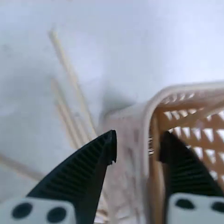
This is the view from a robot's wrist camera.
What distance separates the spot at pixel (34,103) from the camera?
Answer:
Approx. 24 centimetres
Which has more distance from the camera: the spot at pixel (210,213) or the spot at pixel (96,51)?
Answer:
The spot at pixel (96,51)
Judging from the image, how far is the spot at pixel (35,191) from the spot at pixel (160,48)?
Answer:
Approx. 23 centimetres
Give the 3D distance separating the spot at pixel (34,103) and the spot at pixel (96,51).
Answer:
Approx. 9 centimetres
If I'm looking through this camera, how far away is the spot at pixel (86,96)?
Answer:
Approx. 25 centimetres
